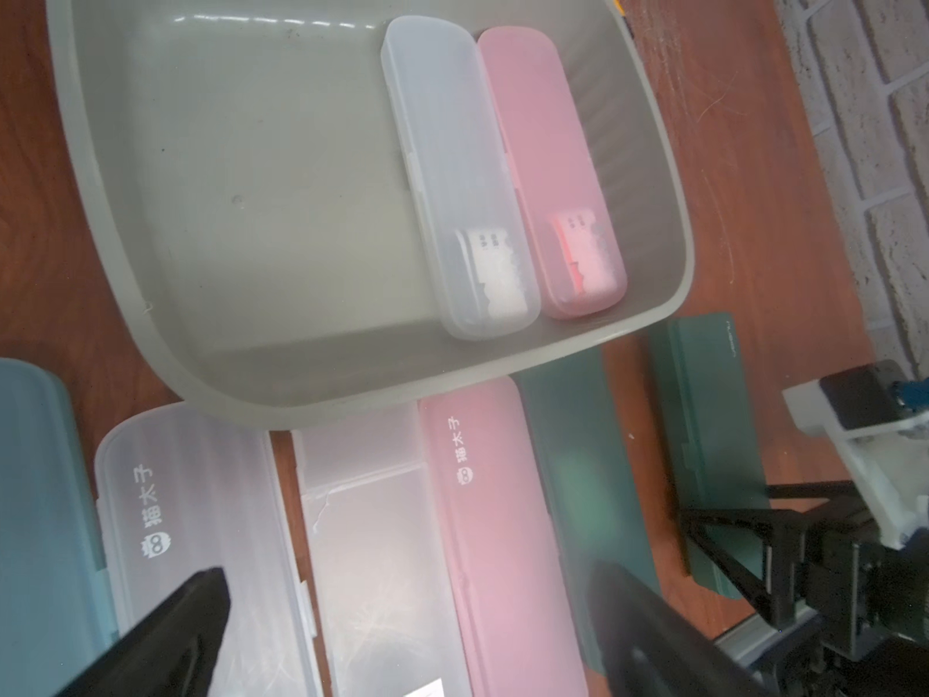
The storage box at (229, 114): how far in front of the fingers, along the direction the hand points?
20.2 centimetres.
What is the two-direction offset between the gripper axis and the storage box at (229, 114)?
Left 10.7 centimetres, then up 10.4 centimetres.
